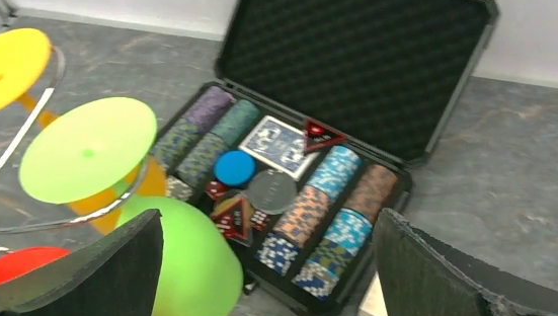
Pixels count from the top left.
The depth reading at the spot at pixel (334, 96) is 58.6 cm.
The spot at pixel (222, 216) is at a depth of 52.2 cm.
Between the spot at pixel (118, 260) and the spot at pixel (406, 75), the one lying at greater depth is the spot at pixel (406, 75).
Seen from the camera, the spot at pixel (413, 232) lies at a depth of 11.7 cm.
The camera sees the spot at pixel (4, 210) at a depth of 62.5 cm.
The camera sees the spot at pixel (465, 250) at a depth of 52.4 cm.
